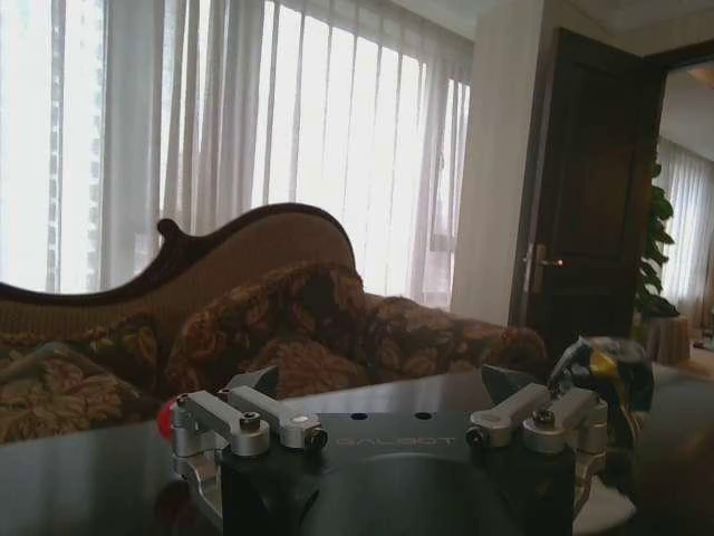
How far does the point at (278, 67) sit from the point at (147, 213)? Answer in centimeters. 103.6
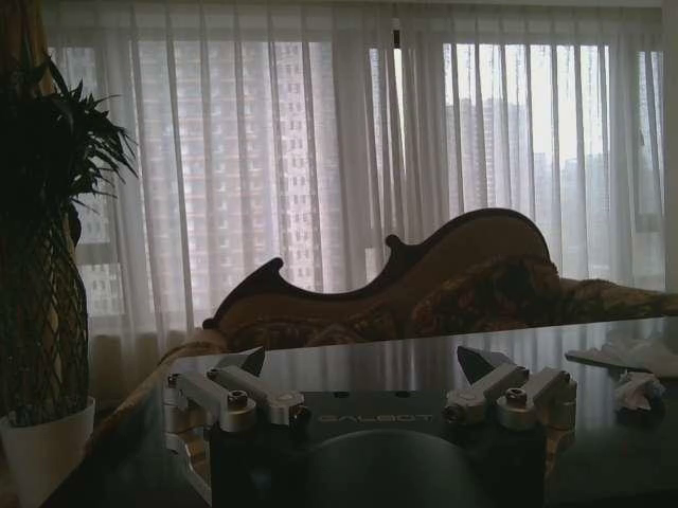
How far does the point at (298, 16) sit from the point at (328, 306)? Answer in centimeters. 174.9
